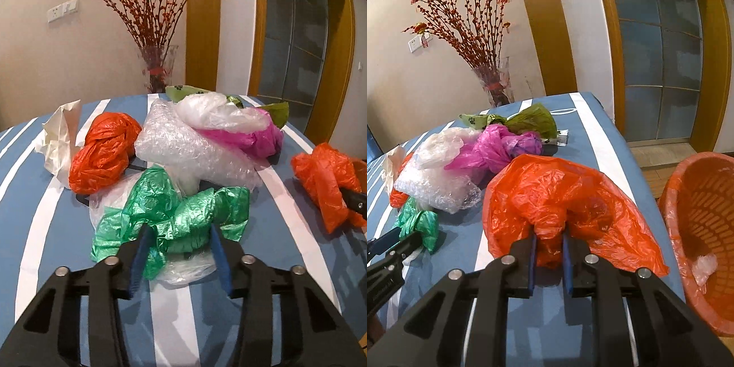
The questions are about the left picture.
Between the spot at pixel (59,137) and the green bag seen at (178,215), which is nearer the lens?
The green bag seen at (178,215)
Measure the straight-line distance from the green bag seen at (178,215) to the spot at pixel (92,214). Give it in cm.
8.9 cm
Can you tell me which is farther away, the spot at pixel (61,252) or the spot at pixel (262,272)?
The spot at pixel (61,252)
What's the camera depth reading for the spot at pixel (200,208)? Give it in cm.
11.1 cm
